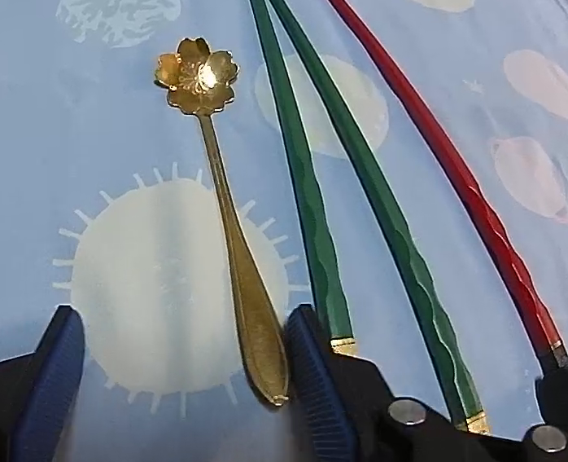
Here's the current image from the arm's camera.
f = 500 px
Prompt: Let me know the depth of the red chopstick @ column 437, row 138.
Response: 176mm from the camera.

Prompt: Looking at this photo, what's the depth of the gold flower-shaped spoon @ column 218, row 178?
Response: It's about 148mm away.

Prompt: Say the depth of the spot at column 481, row 192.
Response: Looks like 168mm.

